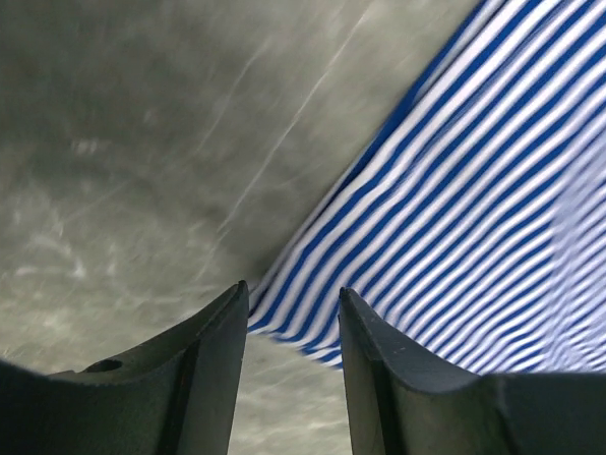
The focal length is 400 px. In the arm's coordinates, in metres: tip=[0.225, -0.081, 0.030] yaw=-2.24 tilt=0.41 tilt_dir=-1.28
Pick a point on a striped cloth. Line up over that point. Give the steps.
Striped cloth: pixel (480, 224)
Spot straight below the gripper: (280, 256)
Error right in the image ≈ 0.093 m
Error up in the image ≈ 0.006 m
Image right, in the arm's axes = (cos(yaw), sin(yaw)) = (cos(-2.24), sin(-2.24)) = (-0.620, -0.784)
Image up, in the arm's axes = (-sin(yaw), cos(yaw)) = (0.784, -0.620)
Move = error right × image right + error up × image up = 0.093 × (-0.620, -0.784) + 0.006 × (0.784, -0.620) = (-0.053, -0.077) m
Target = tip + move = (0.225, -0.081) + (-0.053, -0.077) = (0.172, -0.158) m
Distance to move = √((-0.053)² + (-0.077)²) = 0.093 m
Already lined up (within 0.02 m)? 0.093 ≥ 0.02, so no
